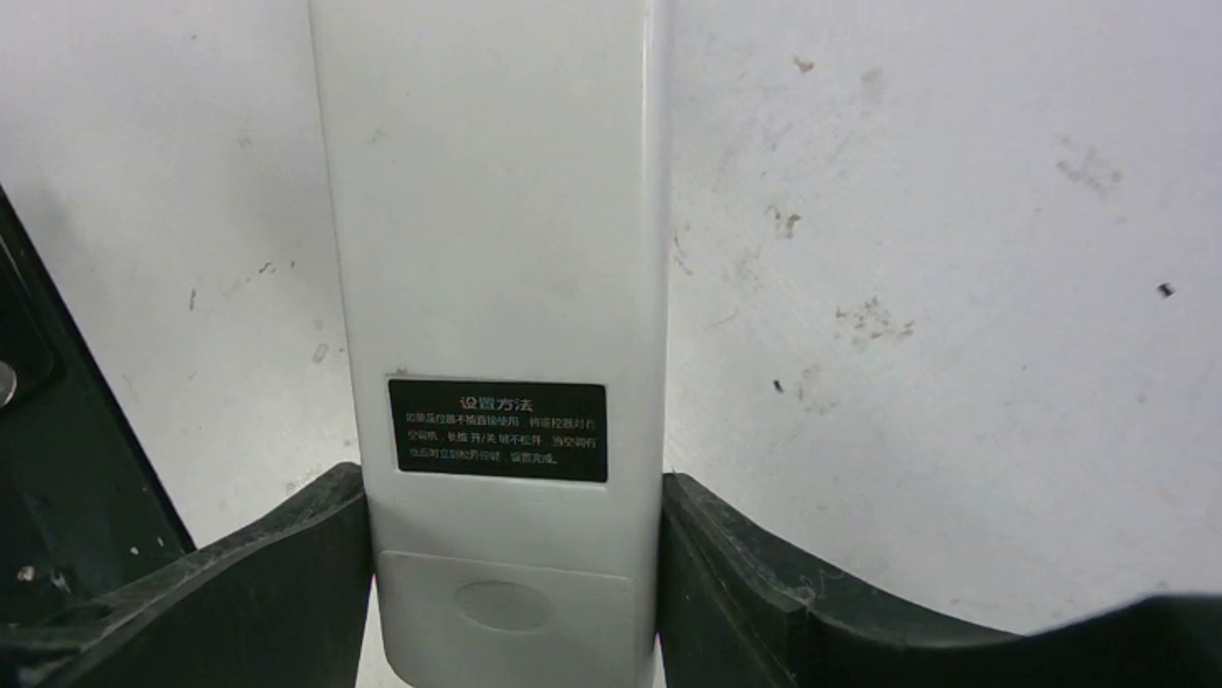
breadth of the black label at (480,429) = 0.6 inches
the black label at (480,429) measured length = 1.4 inches
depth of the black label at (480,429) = 4.7 inches
